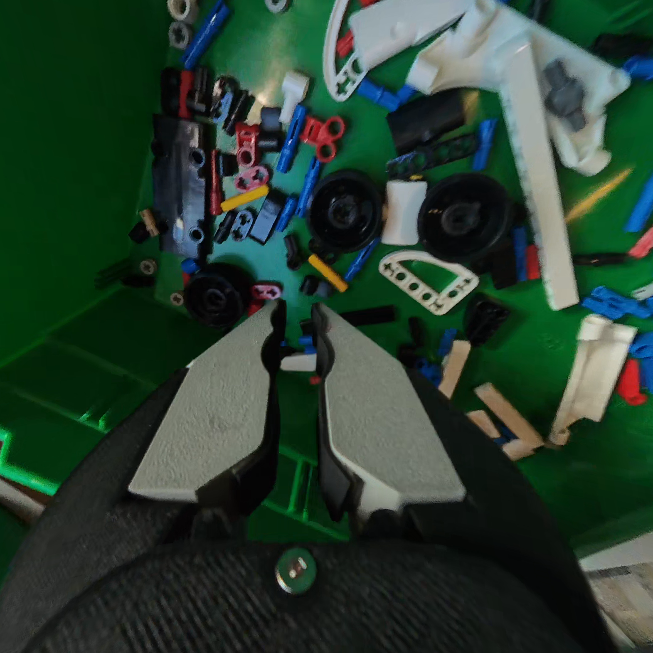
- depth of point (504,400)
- The distance between the lens and point (504,400) is 0.184 meters.
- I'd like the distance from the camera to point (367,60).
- Point (367,60) is at a depth of 0.113 meters.
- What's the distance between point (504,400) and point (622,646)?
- Straight-line distance, point (504,400) to point (622,646): 2.662 meters.
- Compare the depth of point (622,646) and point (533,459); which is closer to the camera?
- Comparing point (622,646) with point (533,459), the nearer to the camera is point (533,459).
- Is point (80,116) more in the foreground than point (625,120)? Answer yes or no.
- yes
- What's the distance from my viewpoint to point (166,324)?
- The range from the camera to point (166,324) is 0.175 meters.
